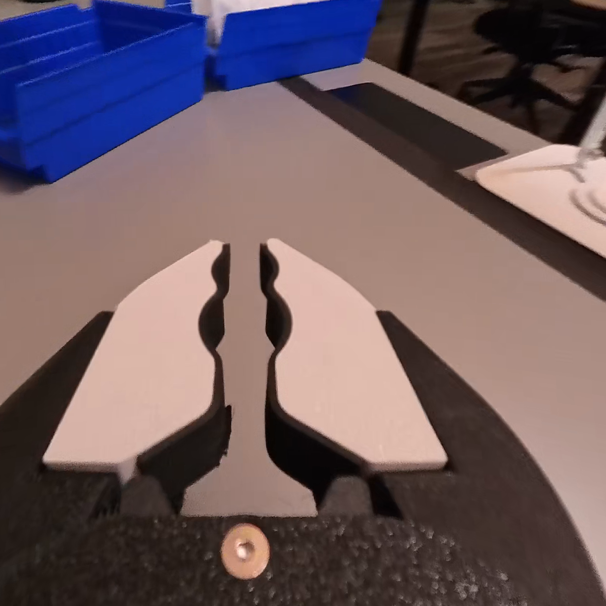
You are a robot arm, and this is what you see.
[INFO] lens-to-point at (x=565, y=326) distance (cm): 31
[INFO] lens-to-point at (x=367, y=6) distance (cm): 60
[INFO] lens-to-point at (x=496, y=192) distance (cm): 42
